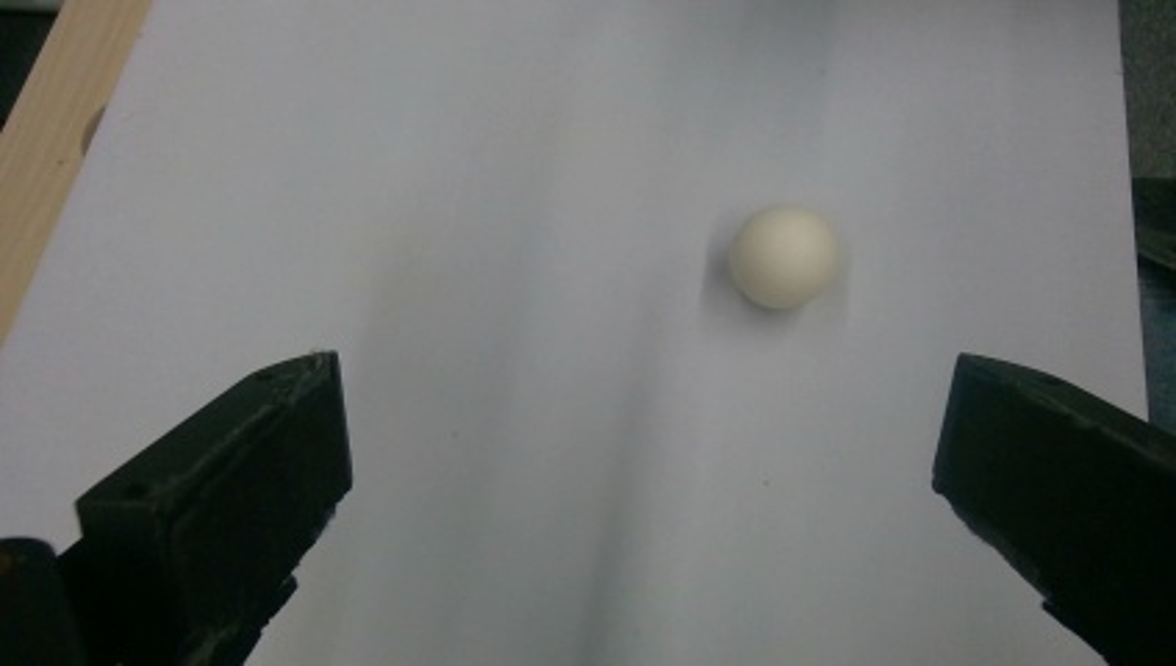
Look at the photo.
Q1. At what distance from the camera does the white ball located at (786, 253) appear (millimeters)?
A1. 214 mm, roughly.

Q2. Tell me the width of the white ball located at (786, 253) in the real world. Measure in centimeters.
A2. Probably around 4 cm.

